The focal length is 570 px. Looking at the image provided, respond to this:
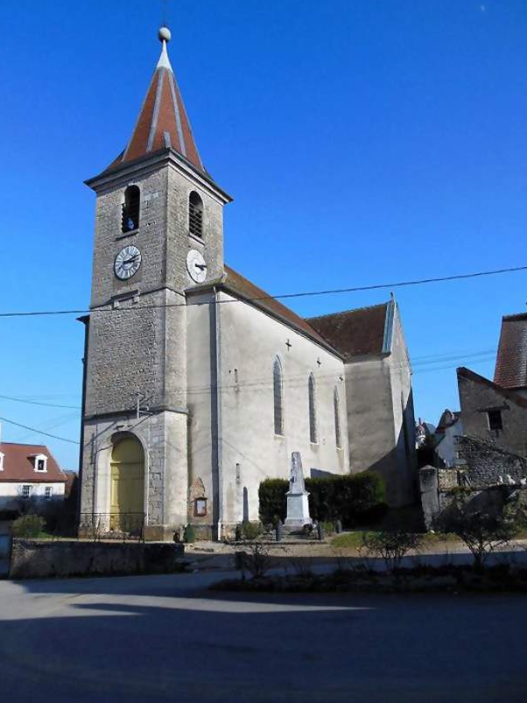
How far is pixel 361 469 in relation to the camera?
32057 millimetres

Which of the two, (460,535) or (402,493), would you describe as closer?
(460,535)

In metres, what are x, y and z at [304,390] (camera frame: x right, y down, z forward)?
(2.02, 1.91, 28.40)

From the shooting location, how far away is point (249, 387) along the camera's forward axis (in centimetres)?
2340

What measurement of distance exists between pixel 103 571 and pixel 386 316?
2578 cm

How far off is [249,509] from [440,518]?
7.28 metres

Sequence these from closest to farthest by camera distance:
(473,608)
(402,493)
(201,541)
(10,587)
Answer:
(473,608)
(10,587)
(201,541)
(402,493)

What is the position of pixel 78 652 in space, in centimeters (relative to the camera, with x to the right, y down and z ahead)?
(-202, 329, 620)

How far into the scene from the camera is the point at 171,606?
8683 millimetres

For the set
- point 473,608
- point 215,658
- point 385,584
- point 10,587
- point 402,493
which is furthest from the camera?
point 402,493

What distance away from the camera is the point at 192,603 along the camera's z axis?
28.9 feet

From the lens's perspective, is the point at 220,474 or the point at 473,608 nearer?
the point at 473,608

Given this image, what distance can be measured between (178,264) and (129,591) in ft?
49.7

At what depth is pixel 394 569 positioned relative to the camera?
9240 millimetres

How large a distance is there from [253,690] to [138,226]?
21.7 metres

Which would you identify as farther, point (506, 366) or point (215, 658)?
point (506, 366)

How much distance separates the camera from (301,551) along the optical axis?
1625 cm

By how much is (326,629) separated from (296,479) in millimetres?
14477

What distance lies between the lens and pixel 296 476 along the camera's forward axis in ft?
69.1

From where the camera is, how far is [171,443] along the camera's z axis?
21.0 m

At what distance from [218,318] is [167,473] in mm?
6144

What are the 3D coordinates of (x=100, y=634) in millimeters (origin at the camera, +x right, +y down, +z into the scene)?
(-2026, 3508, 7040)

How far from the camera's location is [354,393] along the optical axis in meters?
33.4
